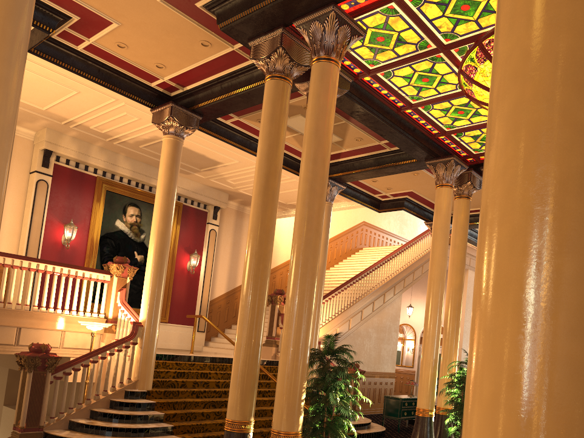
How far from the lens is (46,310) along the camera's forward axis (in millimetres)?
12689

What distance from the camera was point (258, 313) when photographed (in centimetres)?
661

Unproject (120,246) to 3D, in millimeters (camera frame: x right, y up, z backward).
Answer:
(-4443, -753, -14225)

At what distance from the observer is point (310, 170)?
6437mm

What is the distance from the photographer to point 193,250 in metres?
15.9

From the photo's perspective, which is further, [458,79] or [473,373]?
[458,79]

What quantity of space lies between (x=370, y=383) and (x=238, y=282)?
539cm

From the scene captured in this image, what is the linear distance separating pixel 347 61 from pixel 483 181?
24.7 feet

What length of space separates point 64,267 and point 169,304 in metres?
5.71

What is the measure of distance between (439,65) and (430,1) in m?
1.42

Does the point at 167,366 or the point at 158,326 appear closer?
the point at 158,326

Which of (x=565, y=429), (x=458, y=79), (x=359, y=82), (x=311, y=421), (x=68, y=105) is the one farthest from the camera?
(x=68, y=105)

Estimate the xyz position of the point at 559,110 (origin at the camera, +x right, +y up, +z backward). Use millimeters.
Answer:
(503, 205, -1010)

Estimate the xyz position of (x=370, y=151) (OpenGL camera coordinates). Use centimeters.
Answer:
(168, 142, -1168)

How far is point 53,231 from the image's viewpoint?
515 inches

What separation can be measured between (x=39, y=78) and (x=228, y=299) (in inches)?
335

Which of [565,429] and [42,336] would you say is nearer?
[565,429]

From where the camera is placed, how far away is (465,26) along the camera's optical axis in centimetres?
718

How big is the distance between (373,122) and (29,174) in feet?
27.3

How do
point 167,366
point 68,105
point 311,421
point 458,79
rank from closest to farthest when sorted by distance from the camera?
point 311,421, point 458,79, point 167,366, point 68,105

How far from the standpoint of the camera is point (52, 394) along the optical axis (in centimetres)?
1111

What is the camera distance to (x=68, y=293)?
954cm

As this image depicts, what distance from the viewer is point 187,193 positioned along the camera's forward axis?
1548cm
